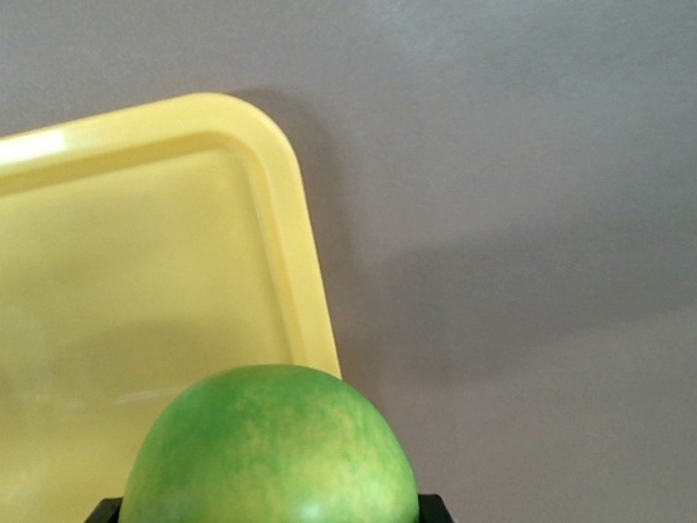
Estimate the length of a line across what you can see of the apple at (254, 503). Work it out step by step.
True size ~ 7.8 cm
Edges: (121, 503), (425, 503)
Size in pixels = 425 - 121 = 304 px
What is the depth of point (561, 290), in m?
0.27
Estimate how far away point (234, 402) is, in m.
0.13
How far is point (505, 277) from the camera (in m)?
0.27
